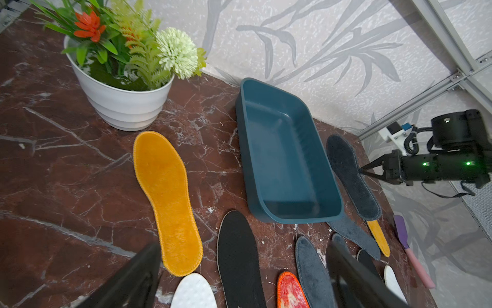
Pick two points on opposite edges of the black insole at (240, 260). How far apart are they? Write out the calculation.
True size ≈ 7.6 cm
Edges: (217, 264), (258, 257)
Size in pixels = √((258 − 217)² + (264 − 257)²) = 42 px
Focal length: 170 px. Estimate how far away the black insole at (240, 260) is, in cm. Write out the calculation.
Distance = focal length × true size / size in pixels = 170 × 7.6 / 42 = 30.8 cm
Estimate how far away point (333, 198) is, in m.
0.427
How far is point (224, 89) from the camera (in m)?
0.498
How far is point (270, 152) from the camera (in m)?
0.463
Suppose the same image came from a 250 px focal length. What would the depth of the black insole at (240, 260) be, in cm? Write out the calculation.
Distance = focal length × true size / size in pixels = 250 × 7.6 / 42 = 45.2 cm
